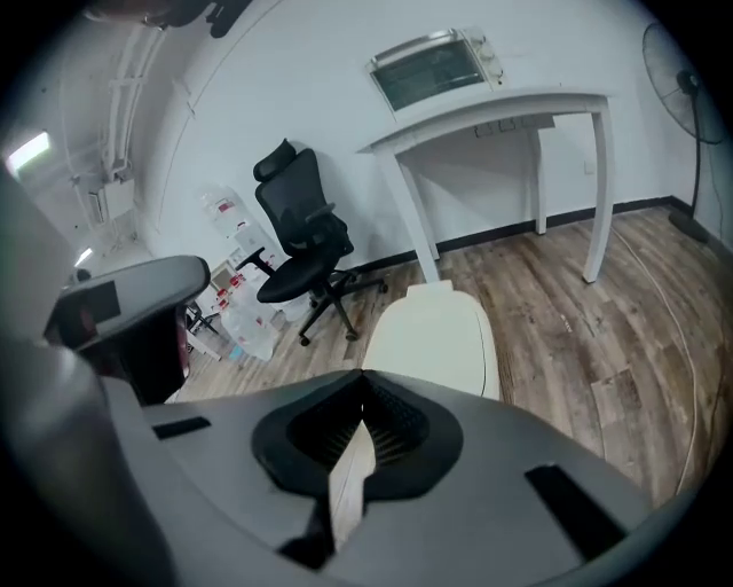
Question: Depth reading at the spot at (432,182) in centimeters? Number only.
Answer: 86.7

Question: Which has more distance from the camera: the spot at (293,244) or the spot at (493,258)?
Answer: spot at (293,244)

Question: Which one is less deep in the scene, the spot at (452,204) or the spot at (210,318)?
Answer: spot at (452,204)

